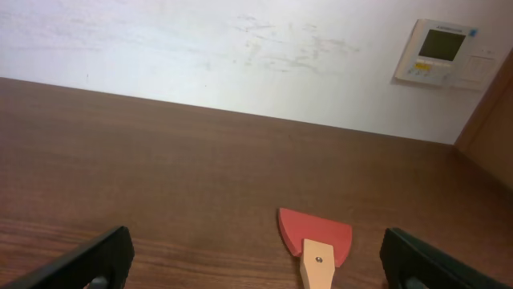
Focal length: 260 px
How far do I shift left or right to line up with the orange scraper, in cm? Roughly is fine. Say it as you would aloud.
=> Right eight centimetres
How far ahead along the tool axis is the orange scraper from the TCP, in cm? Roughly is fine. Say it as you would aloud.
=> Seventeen centimetres
